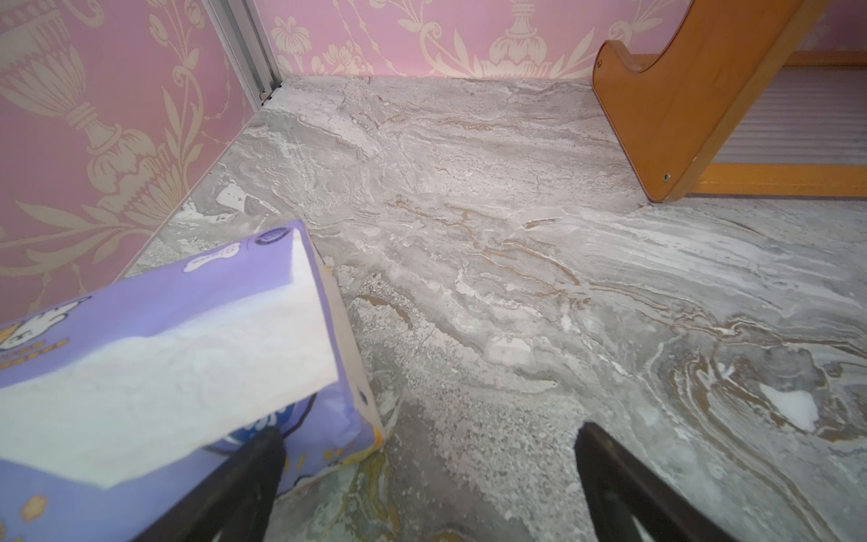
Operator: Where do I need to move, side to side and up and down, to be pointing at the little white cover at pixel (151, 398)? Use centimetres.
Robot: 7.8 to the left and 1.9 up
